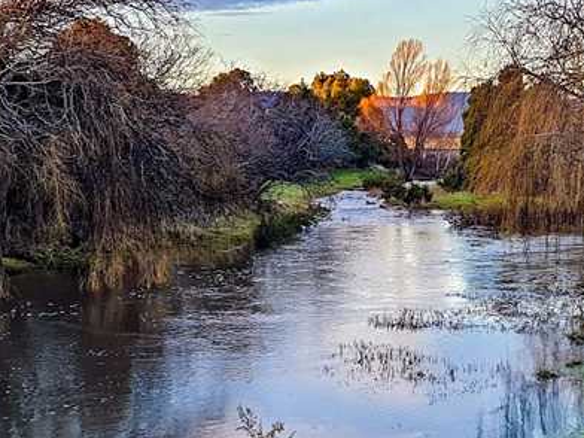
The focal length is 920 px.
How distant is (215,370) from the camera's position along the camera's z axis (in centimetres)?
1168

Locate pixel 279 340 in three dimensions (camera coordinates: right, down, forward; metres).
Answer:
(-0.18, 1.79, 13.49)

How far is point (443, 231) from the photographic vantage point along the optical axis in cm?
3125

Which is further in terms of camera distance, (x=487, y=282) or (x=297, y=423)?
(x=487, y=282)

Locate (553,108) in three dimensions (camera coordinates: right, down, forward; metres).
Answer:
(3.85, -1.63, 13.47)

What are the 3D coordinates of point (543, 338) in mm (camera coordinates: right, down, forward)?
(3675, 1754, 13201)

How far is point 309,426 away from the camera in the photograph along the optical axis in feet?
30.0

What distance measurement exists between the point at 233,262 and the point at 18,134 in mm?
13880

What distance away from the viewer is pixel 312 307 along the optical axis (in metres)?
16.3

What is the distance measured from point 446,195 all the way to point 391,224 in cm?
1123

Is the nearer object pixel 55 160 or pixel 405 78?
pixel 55 160

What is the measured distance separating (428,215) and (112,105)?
29.9m

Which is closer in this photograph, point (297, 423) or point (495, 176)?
point (297, 423)

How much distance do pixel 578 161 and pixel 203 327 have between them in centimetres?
631

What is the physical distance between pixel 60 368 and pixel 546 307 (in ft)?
27.5

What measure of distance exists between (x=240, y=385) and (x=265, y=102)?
2944 centimetres

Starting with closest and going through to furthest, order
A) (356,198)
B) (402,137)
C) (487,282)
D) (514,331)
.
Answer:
(514,331) < (487,282) < (356,198) < (402,137)

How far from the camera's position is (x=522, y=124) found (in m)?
14.0

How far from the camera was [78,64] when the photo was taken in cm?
1011

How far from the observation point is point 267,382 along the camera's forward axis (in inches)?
433

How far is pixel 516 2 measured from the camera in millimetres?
13568

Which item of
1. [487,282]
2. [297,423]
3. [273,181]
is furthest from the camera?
[273,181]

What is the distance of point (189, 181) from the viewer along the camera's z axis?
1106 cm
